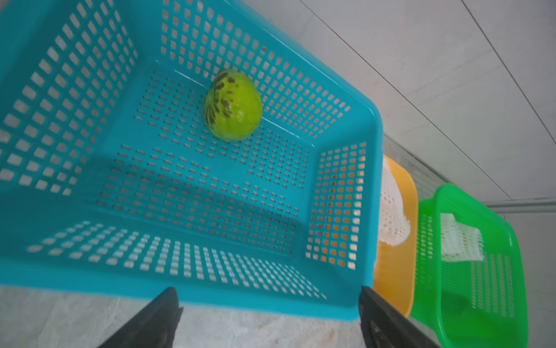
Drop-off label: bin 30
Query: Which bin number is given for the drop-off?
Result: The drop-off is bin 30.
Query: Is the blue basket at (193, 289) at a distance of less than 0.2 m from the tips of the gripper fingers? (Y/N)
Result: Y.
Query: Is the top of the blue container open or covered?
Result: Open
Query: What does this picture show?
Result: A gripper is positioned over a blue perforated basket holding a round green object, with an orange and a green container off to the right.
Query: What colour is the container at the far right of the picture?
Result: Green
